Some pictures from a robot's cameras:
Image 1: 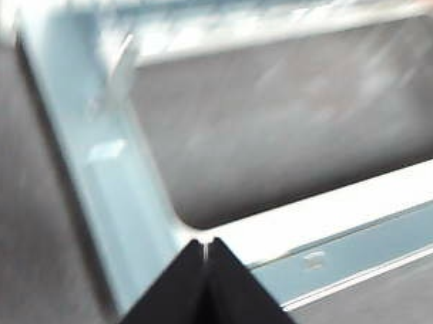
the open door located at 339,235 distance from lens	11.6 inches
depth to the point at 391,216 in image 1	12.1 inches
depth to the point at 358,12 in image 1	16.6 inches
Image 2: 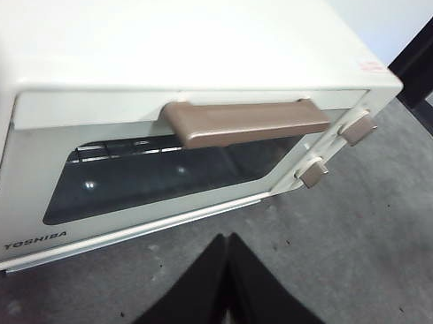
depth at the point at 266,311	3.0 inches
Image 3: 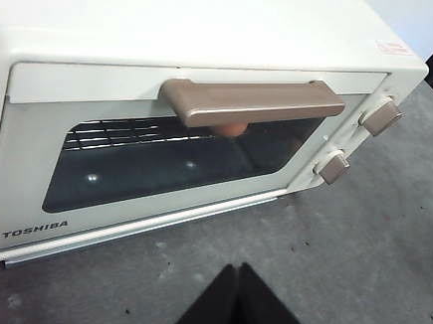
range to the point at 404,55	15.2 inches
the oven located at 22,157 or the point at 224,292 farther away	the oven located at 22,157
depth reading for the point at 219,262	16.5 inches
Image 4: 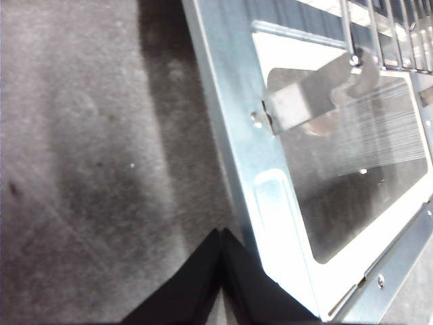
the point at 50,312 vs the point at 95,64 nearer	the point at 50,312
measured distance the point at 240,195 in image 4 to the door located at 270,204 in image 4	0.5 inches
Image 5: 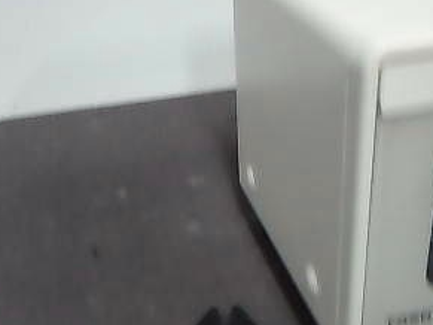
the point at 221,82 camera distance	29.7 inches
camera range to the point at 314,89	12.4 inches
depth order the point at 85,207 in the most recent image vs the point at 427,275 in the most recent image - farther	the point at 85,207 in the most recent image
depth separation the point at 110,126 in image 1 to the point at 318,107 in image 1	2.3 inches
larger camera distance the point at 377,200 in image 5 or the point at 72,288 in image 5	the point at 72,288 in image 5
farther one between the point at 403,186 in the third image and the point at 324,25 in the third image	the point at 403,186 in the third image
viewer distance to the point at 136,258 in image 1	11.8 inches
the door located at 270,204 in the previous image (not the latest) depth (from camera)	4.2 inches
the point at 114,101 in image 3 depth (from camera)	9.2 inches
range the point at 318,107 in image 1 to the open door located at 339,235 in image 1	4.2 inches
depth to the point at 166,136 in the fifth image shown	26.1 inches
